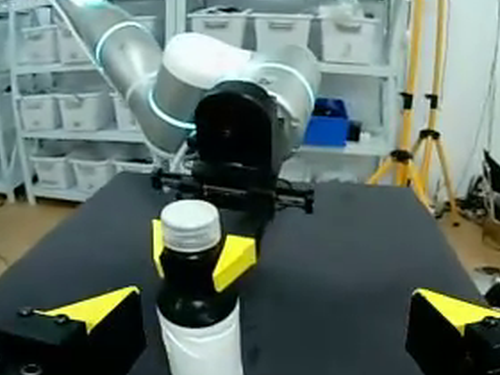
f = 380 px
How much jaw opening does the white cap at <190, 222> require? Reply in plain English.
Close to 0.038 meters.
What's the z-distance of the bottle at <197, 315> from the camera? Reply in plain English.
The camera is 0.244 meters from the bottle at <197, 315>.
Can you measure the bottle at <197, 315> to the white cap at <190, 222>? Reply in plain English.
About 0.068 meters.
